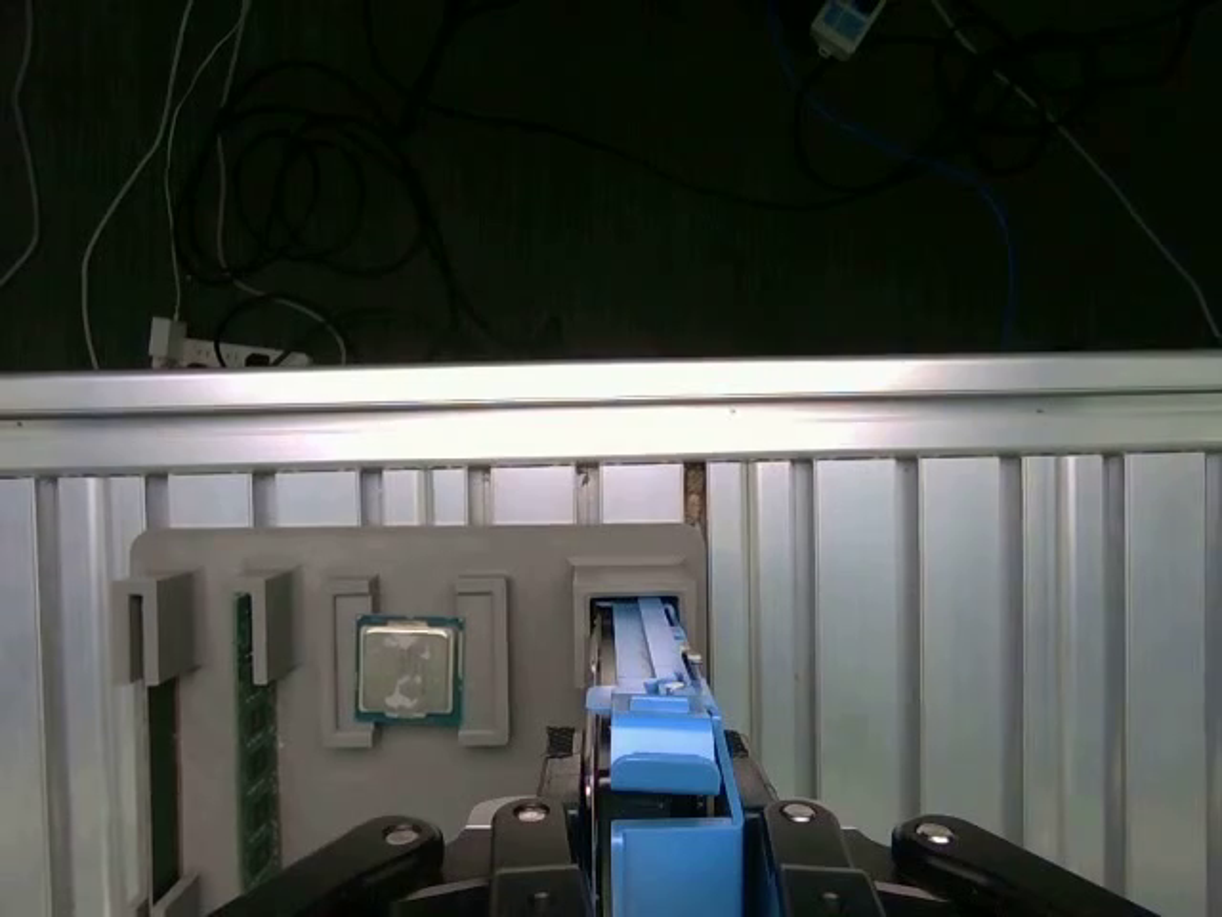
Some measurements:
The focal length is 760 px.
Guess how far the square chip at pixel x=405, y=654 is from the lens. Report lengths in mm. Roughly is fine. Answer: 259 millimeters
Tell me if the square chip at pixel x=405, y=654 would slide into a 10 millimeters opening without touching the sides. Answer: nope
